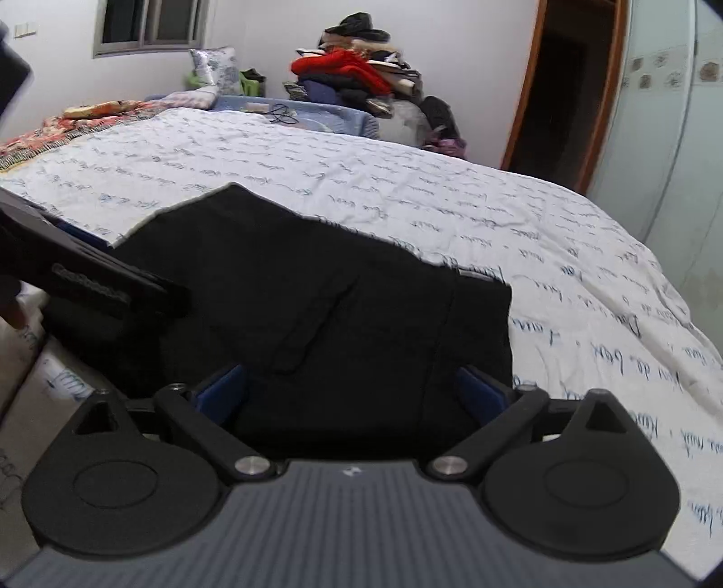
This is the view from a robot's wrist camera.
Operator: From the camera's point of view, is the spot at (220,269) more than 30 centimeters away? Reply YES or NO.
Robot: NO
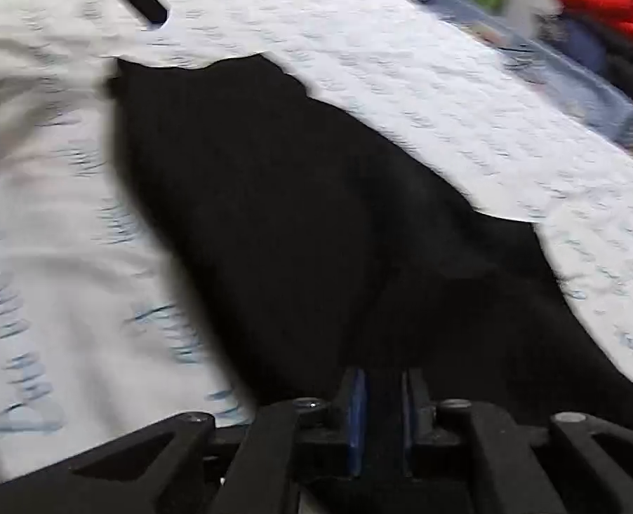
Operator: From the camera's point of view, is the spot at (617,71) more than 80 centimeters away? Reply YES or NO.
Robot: YES
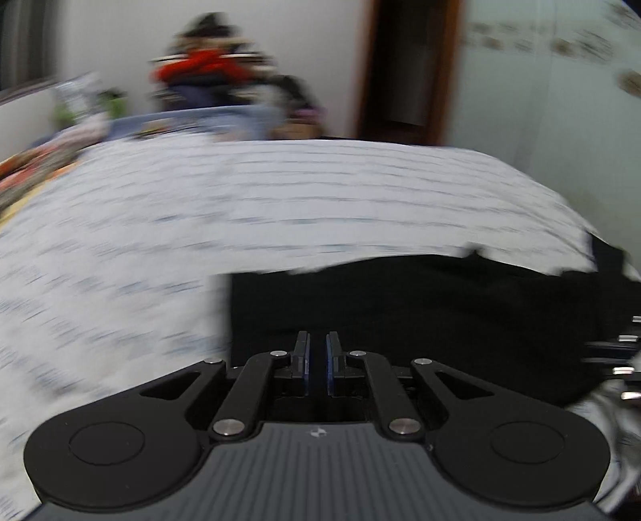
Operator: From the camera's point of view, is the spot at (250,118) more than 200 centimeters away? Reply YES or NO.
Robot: NO
